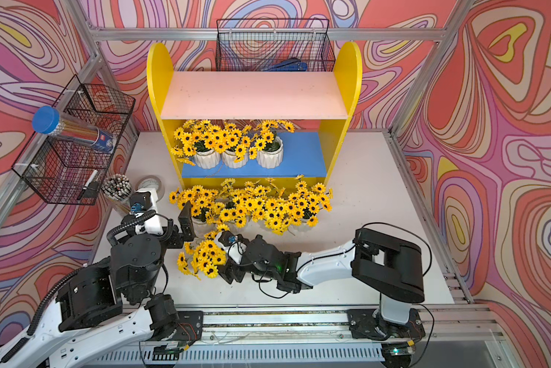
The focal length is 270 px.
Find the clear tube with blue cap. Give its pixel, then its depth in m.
(105, 140), 0.767 m
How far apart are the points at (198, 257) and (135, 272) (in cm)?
32.4
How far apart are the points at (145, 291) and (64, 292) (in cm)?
12.4
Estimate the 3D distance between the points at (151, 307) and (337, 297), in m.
0.514
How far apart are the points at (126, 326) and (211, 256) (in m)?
0.241
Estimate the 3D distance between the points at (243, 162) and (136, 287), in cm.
53.1
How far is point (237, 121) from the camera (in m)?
1.220
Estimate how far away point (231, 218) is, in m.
0.816
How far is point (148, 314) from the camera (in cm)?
63.4
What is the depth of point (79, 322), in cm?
40.3
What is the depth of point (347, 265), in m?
0.494
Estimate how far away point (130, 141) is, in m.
1.239
